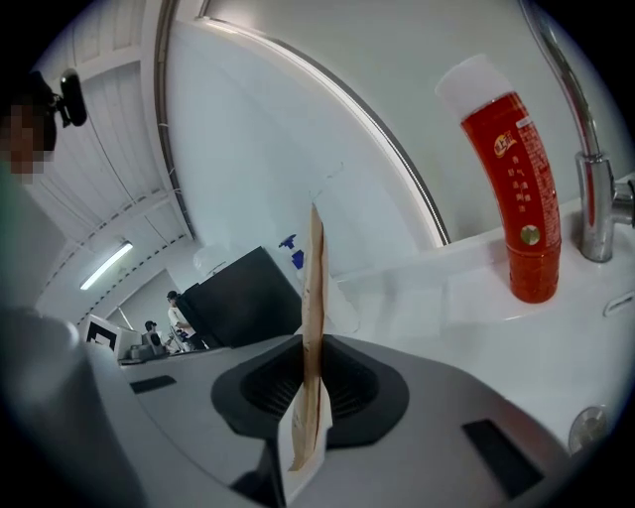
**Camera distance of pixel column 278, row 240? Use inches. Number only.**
20

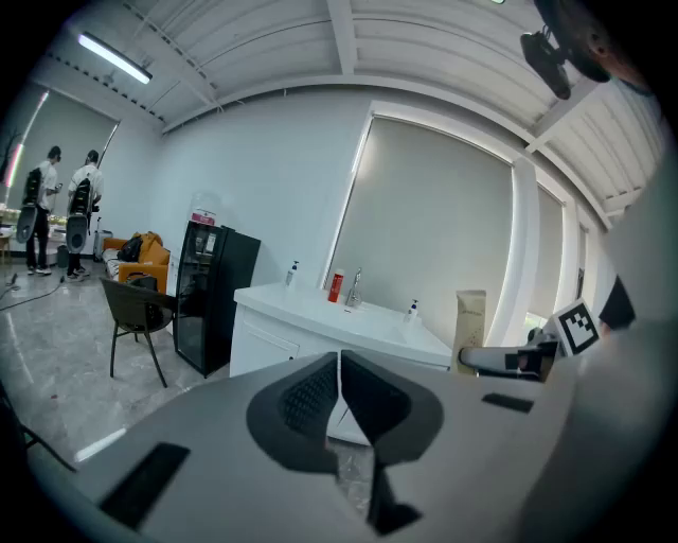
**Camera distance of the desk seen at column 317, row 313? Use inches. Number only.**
28

